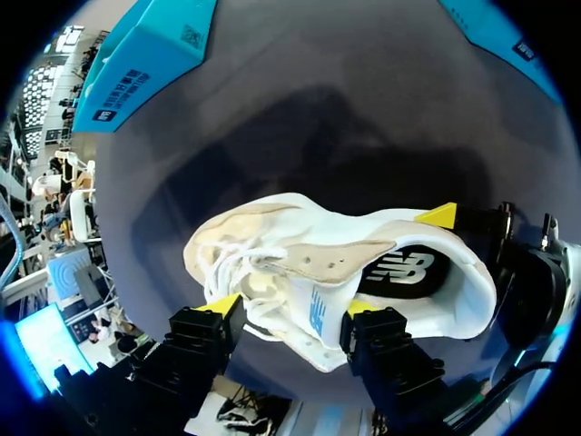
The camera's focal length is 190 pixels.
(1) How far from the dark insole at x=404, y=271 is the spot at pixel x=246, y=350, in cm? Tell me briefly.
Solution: 28.4cm
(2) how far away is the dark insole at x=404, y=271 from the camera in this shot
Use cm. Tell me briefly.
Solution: 14.1cm from the camera.
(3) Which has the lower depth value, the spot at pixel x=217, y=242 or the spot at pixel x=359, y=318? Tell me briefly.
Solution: Closer: the spot at pixel x=359, y=318
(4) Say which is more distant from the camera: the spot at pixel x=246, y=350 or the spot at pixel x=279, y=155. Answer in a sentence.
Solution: The spot at pixel x=246, y=350 is the more distant one.
